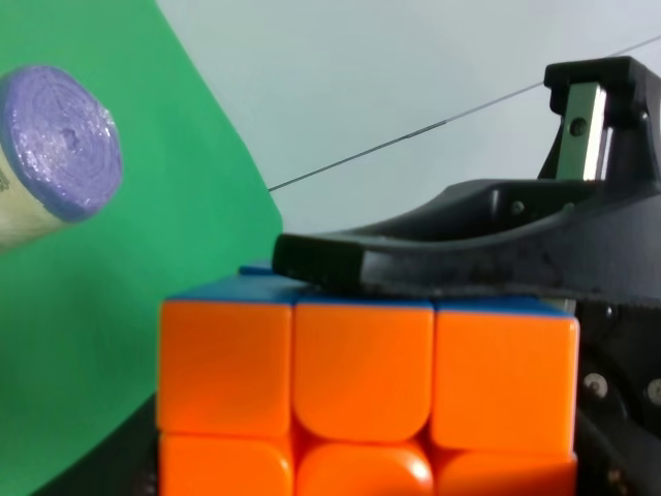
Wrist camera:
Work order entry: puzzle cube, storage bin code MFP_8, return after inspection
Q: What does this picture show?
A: A black gripper is at a puzzle cube with an orange face, with a purple-ended roll lying on a green surface nearby.
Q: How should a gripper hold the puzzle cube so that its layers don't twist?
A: Grip opposite faces squarely and gently
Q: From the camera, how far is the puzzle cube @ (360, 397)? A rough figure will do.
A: 8 cm
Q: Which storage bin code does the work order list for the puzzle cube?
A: MFP_8
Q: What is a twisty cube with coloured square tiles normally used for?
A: Solving as a puzzle
